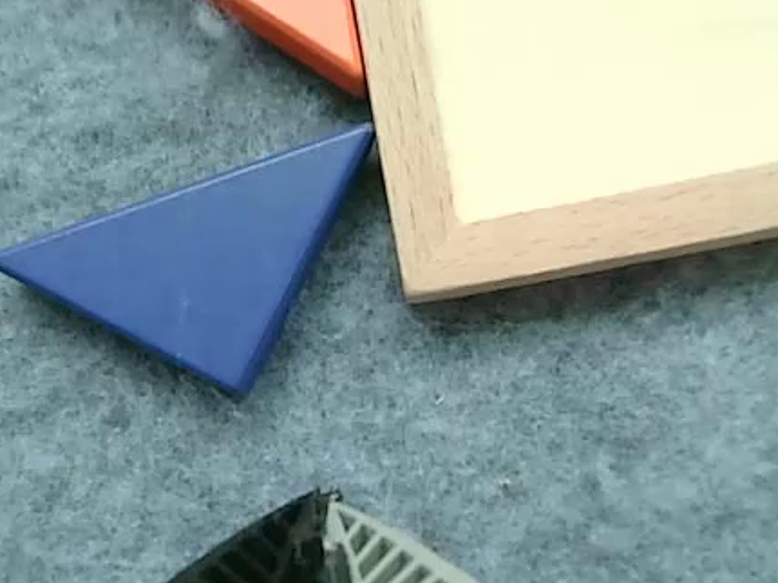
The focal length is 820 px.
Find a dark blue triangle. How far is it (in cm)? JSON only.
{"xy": [194, 270], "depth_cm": 12.8}
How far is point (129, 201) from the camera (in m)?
0.14
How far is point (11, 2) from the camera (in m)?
0.14
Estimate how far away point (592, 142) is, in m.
0.13
